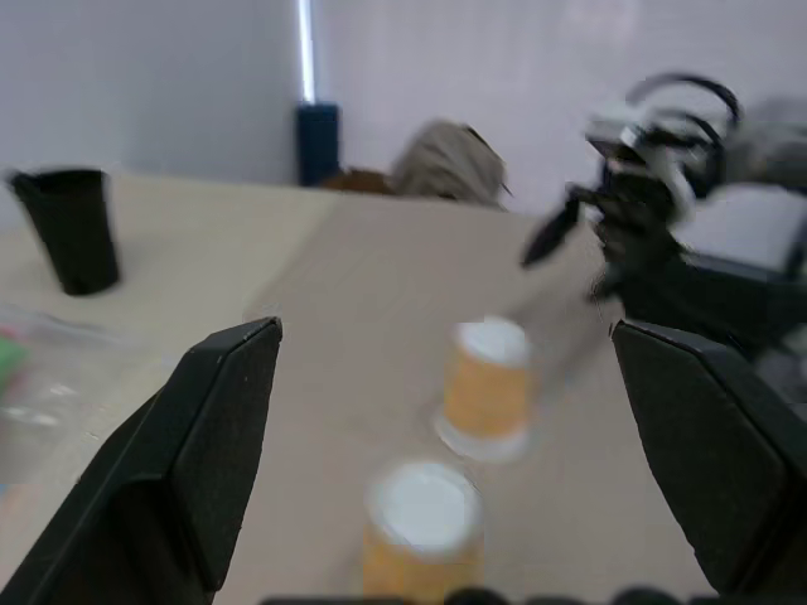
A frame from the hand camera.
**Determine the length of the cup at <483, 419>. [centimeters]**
Estimated 9.9 centimeters.

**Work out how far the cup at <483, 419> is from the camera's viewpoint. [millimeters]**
About 336 millimeters from the camera.

